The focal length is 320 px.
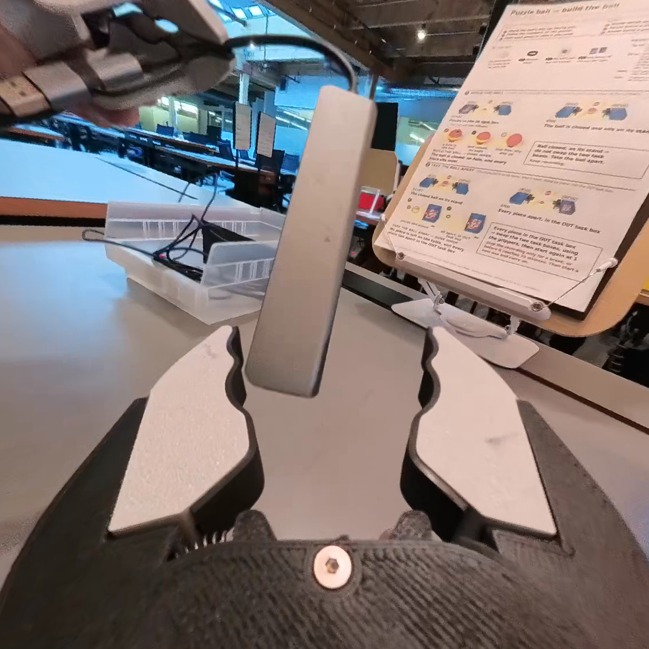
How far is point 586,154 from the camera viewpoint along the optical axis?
0.398 m

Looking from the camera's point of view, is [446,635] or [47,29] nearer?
[446,635]

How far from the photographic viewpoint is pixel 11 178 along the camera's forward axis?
727 mm

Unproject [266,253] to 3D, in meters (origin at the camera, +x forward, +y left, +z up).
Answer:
(0.413, 0.073, 0.087)

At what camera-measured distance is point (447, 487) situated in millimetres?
63

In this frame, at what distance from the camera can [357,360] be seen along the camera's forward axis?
1.255 ft

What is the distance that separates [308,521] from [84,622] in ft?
0.551

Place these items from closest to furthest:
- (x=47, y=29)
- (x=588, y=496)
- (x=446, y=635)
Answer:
(x=446, y=635) → (x=588, y=496) → (x=47, y=29)

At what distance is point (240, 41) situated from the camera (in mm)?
159

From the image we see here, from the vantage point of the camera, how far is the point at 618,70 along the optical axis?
0.416 metres

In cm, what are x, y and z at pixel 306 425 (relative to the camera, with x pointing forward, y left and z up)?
(26.6, 1.5, -8.8)

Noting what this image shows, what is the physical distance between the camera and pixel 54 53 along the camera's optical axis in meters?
0.163

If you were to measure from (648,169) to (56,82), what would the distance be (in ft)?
1.754

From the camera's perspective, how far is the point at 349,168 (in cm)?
14.4

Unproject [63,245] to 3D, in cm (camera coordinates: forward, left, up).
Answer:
(54.1, 42.6, 12.5)

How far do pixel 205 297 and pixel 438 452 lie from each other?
344 mm

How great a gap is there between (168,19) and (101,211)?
0.645m

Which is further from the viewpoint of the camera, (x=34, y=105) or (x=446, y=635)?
(x=34, y=105)

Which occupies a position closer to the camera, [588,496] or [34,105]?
[588,496]

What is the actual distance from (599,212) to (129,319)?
0.560m

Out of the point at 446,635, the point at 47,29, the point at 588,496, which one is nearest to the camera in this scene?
the point at 446,635

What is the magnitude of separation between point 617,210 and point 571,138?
0.384 ft

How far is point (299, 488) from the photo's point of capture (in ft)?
0.691
